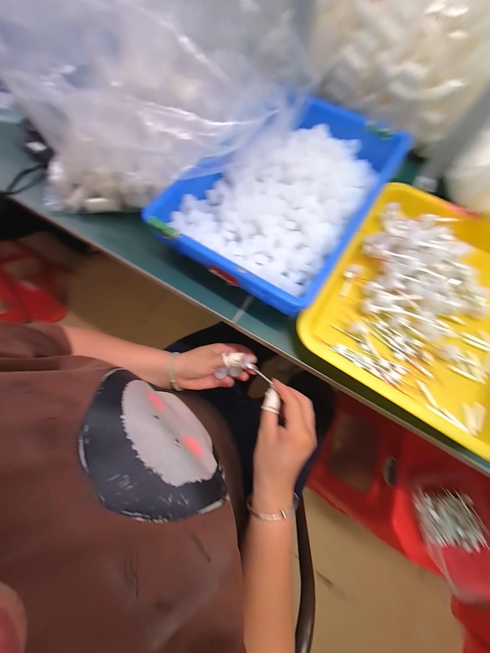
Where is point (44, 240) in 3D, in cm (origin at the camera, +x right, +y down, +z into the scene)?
(-97.7, -41.9, 100.9)

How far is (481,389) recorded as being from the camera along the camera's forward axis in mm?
257

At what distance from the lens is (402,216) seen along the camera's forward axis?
32.0 centimetres

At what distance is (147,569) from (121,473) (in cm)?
7.0

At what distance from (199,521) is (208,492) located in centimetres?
2.6

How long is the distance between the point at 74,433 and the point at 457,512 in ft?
2.123

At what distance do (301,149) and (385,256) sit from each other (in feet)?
0.672

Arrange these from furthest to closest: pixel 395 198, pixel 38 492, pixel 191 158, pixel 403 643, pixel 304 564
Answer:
pixel 403 643, pixel 304 564, pixel 395 198, pixel 191 158, pixel 38 492

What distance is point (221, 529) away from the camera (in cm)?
19.5

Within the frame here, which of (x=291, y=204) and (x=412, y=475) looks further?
(x=412, y=475)

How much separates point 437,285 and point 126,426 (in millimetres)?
396

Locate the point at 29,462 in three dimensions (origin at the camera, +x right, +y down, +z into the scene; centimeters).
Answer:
(-16.7, 10.5, 15.9)

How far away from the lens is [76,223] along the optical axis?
0.347 m

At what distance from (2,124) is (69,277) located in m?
0.856

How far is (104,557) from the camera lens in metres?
0.151

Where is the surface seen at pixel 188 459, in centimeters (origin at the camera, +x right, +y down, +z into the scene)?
(-6.1, 14.2, 22.0)

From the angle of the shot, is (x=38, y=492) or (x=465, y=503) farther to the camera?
(x=465, y=503)

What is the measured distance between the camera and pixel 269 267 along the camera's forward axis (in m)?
0.279

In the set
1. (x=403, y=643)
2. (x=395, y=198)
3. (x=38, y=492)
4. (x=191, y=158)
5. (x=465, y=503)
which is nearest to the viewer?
(x=38, y=492)

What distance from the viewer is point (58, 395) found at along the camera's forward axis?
0.607 feet

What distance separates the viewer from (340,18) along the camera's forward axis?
0.324 m

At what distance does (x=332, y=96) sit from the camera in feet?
1.238

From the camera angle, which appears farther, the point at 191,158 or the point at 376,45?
the point at 376,45
